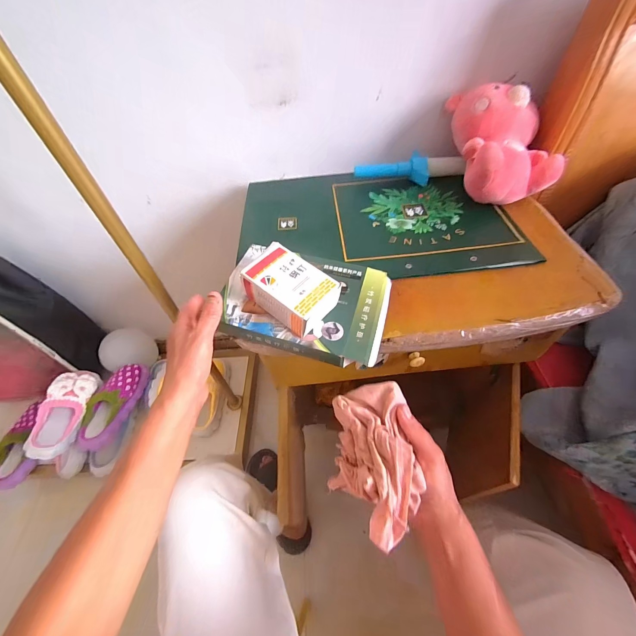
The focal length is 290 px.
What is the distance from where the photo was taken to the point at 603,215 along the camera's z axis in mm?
549

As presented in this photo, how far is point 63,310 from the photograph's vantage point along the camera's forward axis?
33.84 inches

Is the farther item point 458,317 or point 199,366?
point 458,317

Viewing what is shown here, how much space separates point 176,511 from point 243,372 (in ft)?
1.97

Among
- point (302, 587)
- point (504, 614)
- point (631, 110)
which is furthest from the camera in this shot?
point (302, 587)

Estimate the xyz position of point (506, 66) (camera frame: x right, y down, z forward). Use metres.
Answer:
(0.323, -0.432, 0.498)

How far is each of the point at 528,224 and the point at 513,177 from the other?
8.2cm

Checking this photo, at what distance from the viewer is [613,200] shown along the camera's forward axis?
533 mm

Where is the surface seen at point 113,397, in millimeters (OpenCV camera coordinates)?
(-582, 226, 826)

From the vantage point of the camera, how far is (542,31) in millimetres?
451

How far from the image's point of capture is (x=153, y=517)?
0.28 metres

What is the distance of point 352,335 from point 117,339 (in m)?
0.92

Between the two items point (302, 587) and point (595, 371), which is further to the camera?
point (302, 587)

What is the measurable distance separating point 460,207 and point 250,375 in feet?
2.59

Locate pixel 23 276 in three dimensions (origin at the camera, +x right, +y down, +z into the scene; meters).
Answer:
(-0.756, -0.107, 0.744)

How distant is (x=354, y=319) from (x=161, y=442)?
26.0 cm

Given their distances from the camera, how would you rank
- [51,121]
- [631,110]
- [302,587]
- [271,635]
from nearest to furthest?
[51,121], [271,635], [631,110], [302,587]

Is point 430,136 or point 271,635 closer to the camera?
point 271,635

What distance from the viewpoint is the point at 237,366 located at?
1.00 metres

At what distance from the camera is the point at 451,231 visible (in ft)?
1.64

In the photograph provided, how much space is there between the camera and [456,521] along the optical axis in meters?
0.29

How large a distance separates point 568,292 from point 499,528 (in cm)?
43.3

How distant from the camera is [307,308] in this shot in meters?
0.34
